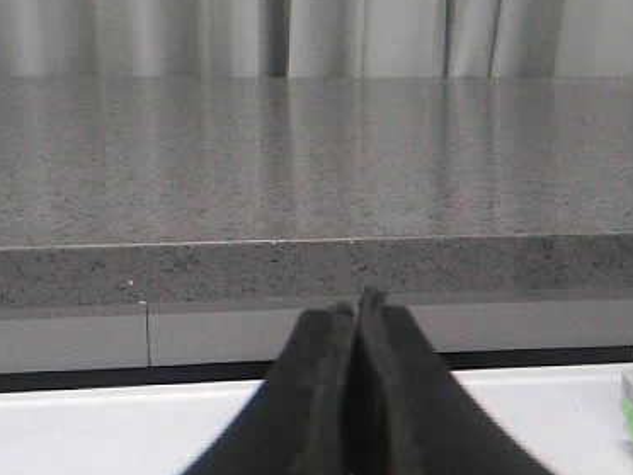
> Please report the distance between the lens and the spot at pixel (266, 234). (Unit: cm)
52.9 centimetres or so.
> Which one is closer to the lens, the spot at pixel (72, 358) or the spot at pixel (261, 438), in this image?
It's the spot at pixel (261, 438).
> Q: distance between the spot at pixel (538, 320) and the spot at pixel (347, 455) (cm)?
About 46.8 centimetres, straight-line.
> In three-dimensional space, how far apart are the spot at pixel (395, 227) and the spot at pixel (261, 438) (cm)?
45.9 centimetres or so.
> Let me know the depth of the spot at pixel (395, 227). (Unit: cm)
Around 54.2 centimetres.
